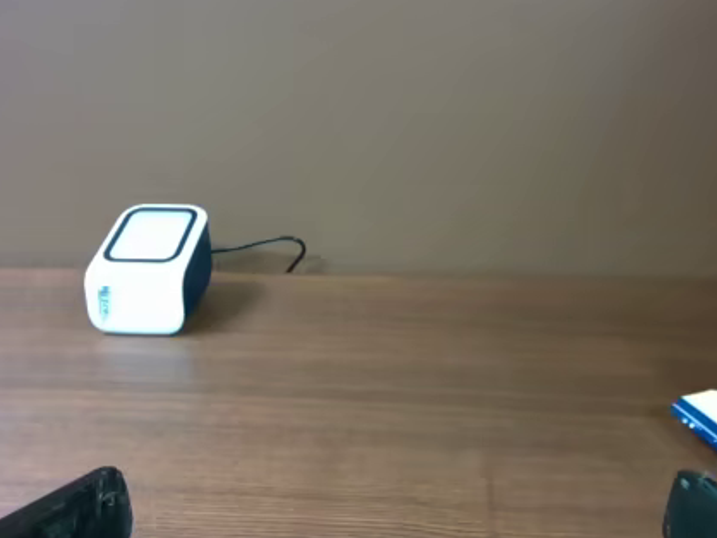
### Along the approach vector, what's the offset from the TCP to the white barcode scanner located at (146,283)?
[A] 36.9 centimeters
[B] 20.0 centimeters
A

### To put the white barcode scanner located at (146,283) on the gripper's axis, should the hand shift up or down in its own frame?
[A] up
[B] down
B

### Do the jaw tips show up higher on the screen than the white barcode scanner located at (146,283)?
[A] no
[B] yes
A

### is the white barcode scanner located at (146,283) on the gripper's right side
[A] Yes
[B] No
B

